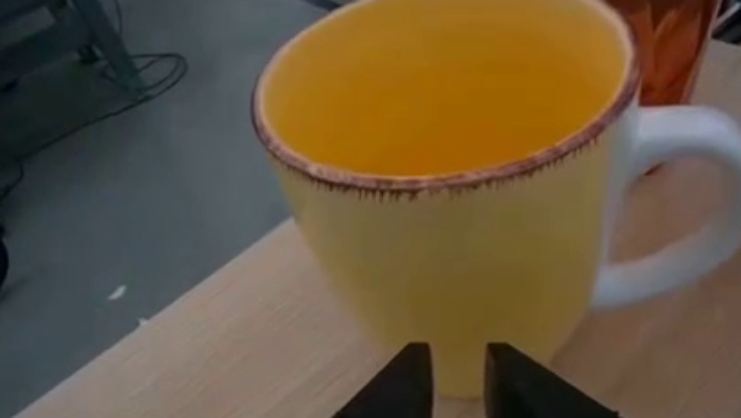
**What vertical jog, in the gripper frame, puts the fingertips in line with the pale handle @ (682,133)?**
Up 4 cm.

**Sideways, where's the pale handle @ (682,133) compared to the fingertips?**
Right 5 cm.

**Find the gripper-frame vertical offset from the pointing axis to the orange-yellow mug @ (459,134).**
Up 4 cm.

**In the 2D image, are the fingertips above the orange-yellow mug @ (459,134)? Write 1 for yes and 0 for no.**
0.

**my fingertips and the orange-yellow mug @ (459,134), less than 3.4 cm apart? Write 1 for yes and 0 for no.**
0

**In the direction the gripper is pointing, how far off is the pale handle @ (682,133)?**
3 cm.

